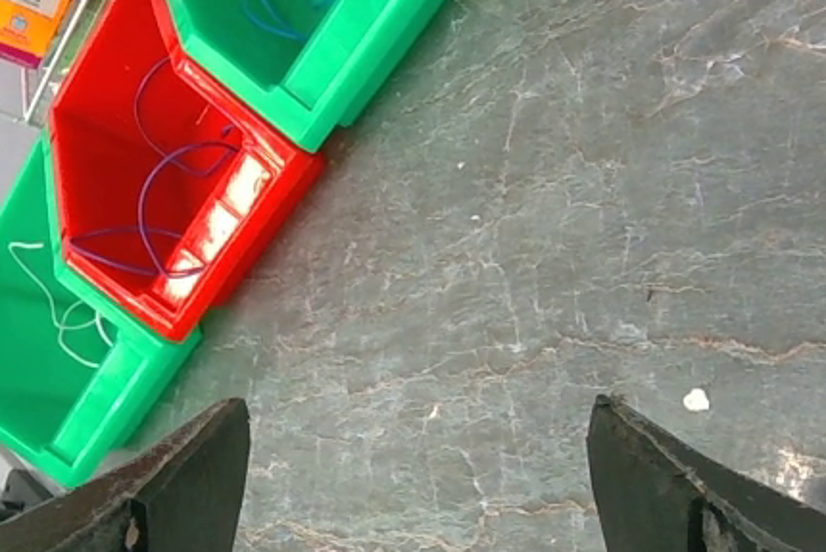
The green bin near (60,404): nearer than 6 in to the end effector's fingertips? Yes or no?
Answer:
No.
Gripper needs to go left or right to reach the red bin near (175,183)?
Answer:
Left.
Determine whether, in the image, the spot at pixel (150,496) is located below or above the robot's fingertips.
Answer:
Below.
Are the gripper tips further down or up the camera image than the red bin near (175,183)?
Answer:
Down.
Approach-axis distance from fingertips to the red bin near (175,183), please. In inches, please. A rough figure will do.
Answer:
11 in.
